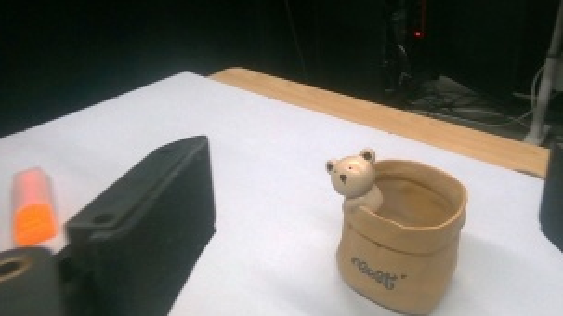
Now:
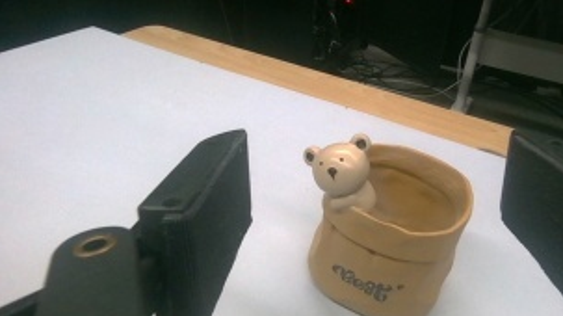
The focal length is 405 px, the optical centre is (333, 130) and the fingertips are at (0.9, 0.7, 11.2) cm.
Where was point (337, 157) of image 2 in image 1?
[348, 166]
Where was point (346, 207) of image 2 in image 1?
[356, 207]
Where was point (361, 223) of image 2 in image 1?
[368, 220]
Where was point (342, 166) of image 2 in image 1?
[351, 173]
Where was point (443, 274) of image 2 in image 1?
[445, 269]
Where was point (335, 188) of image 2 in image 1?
[347, 191]
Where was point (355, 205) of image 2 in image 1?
[363, 205]
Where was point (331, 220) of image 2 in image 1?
[348, 219]
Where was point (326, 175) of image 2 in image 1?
[339, 181]
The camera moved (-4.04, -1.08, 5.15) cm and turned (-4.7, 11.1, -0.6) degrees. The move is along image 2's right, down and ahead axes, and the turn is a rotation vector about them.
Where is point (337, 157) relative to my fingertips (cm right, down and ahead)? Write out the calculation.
In image 1: (348, 166)
Lens distortion: small
Corrected for the turn = (348, 166) rotated by (4.7, -11.1, 0.6) degrees = (269, 133)
Disparity in x = 269 - 337 = -68 px
Pixels from centre = 269 - 333 = -64 px
Depth = (focal length * move right - pixels from centre * move ahead) / disparity = (405 * (-4.04) - (-64) * 5.15) / (-68) = (-1636.2 - (-329.6)) / (-68) = -1306.6 / (-68) = 19.2 cm
Right of the camera = (x - centre x) * depth / focal length = (337 - 333) * 19.2 / 405 = 0.2 cm
Down from the camera = (y - centre y) * depth / focal length = (157 - 130) * 19.2 / 405 = 1.3 cm
Offset = (right, down, depth) - fingertips = (0.2, 1.3, 19.2) - (0.9, 0.7, 11.2) = (-0.7, 0.6, 8.0) cm
Between the fingers? no
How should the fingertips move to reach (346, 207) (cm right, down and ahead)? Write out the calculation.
In image 1: (356, 207)
Lens distortion: small
Corrected for the turn = (356, 207) rotated by (4.7, -11.1, 0.6) degrees = (277, 173)
Disparity in x = 277 - 346 = -69 px
Pixels from centre = 277 - 333 = -56 px
Depth = (focal length * move right - pixels from centre * move ahead) / disparity = (405 * (-4.04) - (-56) * 5.15) / (-69) = (-1636.2 - (-288.4)) / (-69) = -1347.8 / (-69) = 19.5 cm
Right of the camera = (x - centre x) * depth / focal length = (346 - 333) * 19.5 / 405 = 0.6 cm
Down from the camera = (y - centre y) * depth / focal length = (207 - 130) * 19.5 / 405 = 3.7 cm
Offset = (right, down, depth) - fingertips = (0.6, 3.7, 19.5) - (0.9, 0.7, 11.2) = (-0.3, 3.0, 8.3) cm
Between the fingers? no
